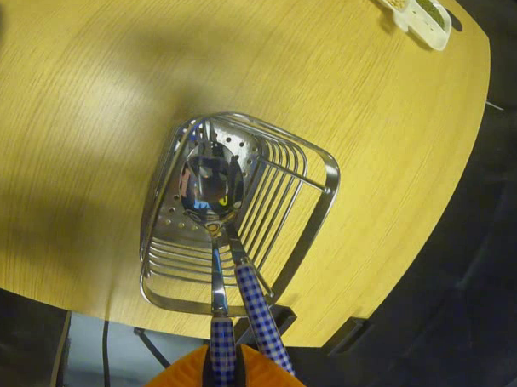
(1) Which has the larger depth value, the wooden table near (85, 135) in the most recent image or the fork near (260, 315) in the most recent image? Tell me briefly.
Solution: It would be the wooden table.
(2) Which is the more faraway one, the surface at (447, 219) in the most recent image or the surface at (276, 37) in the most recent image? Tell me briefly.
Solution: The surface at (447, 219) in the most recent image is further.
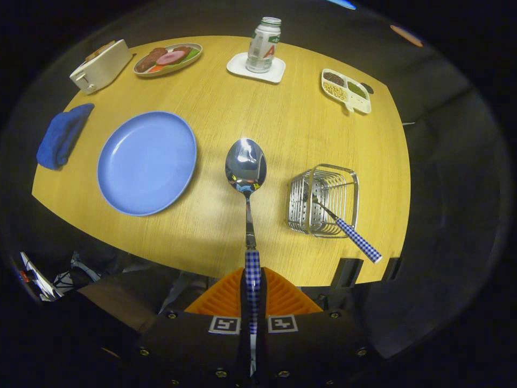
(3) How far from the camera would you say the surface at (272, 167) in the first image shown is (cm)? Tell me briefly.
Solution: Its depth is about 22.8 centimetres.
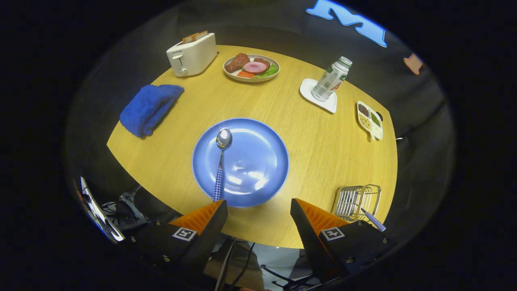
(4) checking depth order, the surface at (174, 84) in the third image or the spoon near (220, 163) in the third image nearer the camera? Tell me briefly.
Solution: The spoon near (220, 163) in the third image is closer.
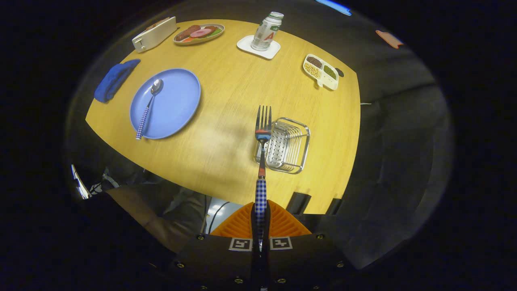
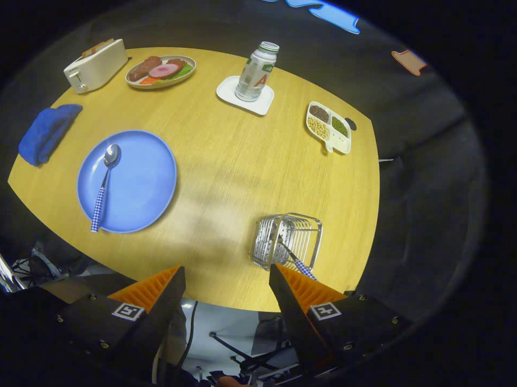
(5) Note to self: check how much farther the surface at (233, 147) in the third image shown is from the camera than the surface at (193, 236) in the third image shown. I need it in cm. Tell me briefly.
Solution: Around 23.5 centimetres deeper.
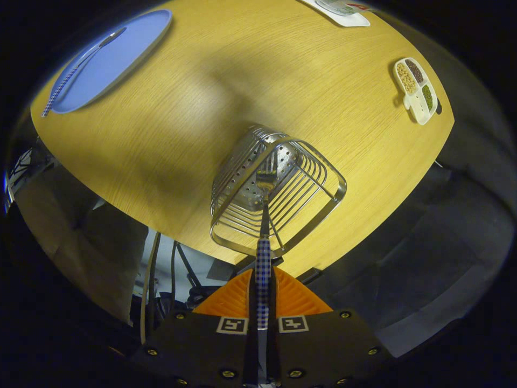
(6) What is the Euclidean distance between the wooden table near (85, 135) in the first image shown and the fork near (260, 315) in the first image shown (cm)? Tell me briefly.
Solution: I get 17.9 centimetres.
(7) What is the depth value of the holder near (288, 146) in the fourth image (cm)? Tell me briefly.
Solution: Approximately 33.2 centimetres.
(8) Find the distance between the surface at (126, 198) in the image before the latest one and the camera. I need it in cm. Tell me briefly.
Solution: It's about 25.0 centimetres away.
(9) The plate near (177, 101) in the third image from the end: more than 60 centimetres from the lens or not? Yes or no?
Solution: No
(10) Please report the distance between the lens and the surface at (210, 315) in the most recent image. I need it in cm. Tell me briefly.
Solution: 6.3 centimetres or so.
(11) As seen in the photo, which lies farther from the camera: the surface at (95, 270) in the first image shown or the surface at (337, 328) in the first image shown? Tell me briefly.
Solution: The surface at (337, 328) in the first image shown is the more distant one.
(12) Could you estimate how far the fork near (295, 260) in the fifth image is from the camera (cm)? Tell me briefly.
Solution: That's 24.2 centimetres.
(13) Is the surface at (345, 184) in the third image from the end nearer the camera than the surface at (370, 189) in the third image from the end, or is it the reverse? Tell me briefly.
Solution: The surface at (345, 184) in the third image from the end is the nearer one.
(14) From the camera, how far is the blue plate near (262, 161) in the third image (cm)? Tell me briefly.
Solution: About 29.2 centimetres.
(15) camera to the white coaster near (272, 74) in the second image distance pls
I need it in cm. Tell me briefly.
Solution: Around 33.0 centimetres.
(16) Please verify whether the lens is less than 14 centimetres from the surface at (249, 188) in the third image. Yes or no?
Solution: No
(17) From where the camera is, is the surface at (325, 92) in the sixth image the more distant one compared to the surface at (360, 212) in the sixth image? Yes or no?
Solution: No
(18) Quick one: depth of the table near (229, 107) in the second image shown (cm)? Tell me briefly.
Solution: It's about 31.0 centimetres away.
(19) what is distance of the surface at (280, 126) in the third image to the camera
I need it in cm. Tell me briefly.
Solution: About 33.6 centimetres from the camera.
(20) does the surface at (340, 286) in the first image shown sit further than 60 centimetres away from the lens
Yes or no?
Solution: No
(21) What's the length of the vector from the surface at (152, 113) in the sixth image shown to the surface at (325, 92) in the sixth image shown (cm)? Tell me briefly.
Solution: They're about 20.7 centimetres apart.
